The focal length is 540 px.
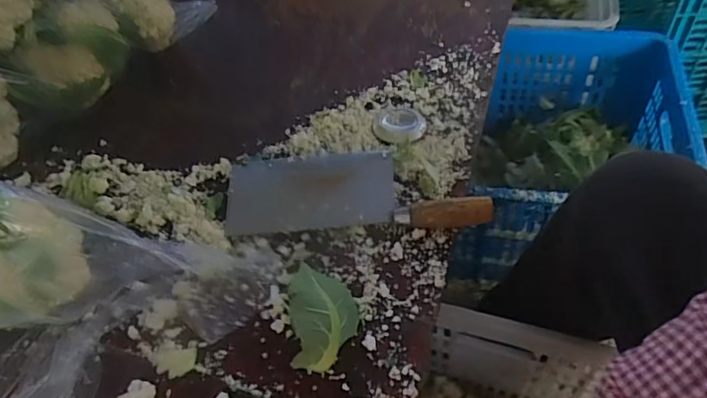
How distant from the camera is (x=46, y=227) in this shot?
1.638 feet

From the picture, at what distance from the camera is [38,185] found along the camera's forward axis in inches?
24.33

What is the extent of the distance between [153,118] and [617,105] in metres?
0.722

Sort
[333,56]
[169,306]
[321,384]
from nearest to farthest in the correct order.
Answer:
1. [321,384]
2. [169,306]
3. [333,56]

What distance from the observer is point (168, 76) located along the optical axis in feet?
2.373

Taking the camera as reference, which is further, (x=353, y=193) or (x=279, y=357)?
(x=353, y=193)

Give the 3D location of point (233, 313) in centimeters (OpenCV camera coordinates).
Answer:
(-11.4, 10.8, 50.9)

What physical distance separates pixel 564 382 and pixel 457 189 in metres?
0.265

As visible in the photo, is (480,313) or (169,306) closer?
(169,306)

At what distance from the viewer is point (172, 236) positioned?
56.7cm

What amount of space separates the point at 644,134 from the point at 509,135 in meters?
0.216

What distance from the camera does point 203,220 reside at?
569 mm

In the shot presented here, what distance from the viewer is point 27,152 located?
64.6 centimetres

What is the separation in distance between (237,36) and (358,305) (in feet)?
1.554

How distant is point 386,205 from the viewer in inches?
22.38

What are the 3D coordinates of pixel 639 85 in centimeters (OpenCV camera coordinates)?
(45.5, -18.0, 85.5)

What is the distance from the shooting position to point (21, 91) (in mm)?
629

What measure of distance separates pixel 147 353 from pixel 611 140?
76.3cm

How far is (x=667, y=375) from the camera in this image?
342 millimetres

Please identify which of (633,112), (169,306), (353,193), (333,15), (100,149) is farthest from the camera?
(633,112)

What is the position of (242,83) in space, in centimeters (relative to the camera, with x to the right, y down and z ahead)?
(-15.2, -15.8, 73.6)

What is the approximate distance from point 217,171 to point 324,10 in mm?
331

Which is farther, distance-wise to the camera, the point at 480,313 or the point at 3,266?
the point at 480,313
